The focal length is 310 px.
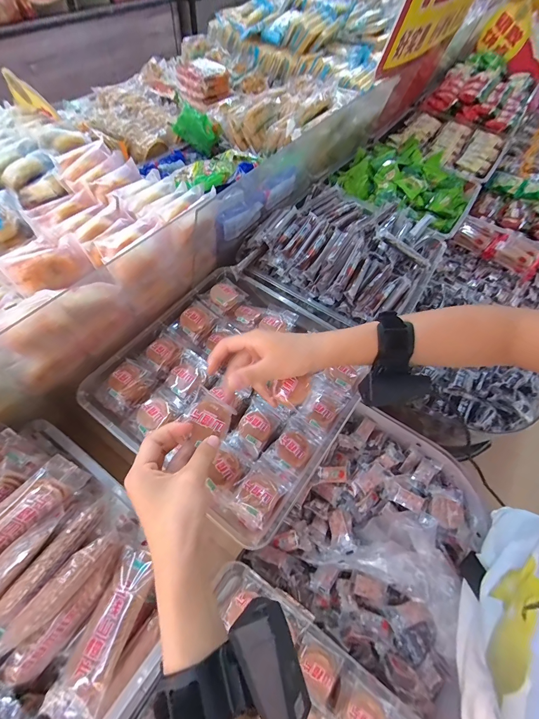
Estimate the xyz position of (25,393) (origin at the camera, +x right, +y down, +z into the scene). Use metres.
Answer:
(-0.275, 0.038, 0.346)

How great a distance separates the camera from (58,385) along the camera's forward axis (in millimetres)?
377

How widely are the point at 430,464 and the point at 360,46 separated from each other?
40.09 inches

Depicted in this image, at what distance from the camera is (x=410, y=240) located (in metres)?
0.55

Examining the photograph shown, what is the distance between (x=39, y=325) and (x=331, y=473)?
0.41 m

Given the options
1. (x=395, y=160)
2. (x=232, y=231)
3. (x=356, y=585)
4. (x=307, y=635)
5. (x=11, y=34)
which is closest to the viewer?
(x=307, y=635)

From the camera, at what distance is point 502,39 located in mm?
1100

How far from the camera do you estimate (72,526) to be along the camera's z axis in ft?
0.96

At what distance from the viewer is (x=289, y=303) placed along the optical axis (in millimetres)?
480

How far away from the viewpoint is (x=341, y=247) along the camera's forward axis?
50.4cm

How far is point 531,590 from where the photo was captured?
223 millimetres

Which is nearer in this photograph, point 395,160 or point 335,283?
point 335,283

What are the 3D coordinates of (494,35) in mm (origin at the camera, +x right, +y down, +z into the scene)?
(817, -1174, 1113)

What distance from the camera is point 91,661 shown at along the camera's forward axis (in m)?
0.27

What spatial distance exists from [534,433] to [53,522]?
0.68 meters

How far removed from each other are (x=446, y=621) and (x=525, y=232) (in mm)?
909

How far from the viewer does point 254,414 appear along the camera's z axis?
1.367 feet

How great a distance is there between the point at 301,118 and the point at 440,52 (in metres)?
0.88

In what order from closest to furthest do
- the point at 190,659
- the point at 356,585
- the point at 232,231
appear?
the point at 190,659, the point at 356,585, the point at 232,231

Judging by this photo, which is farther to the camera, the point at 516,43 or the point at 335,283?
the point at 516,43

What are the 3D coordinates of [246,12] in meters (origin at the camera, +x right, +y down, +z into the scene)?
(-0.060, -0.907, 0.802)

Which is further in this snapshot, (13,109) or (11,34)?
(11,34)

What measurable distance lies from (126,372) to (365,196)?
1.987 ft
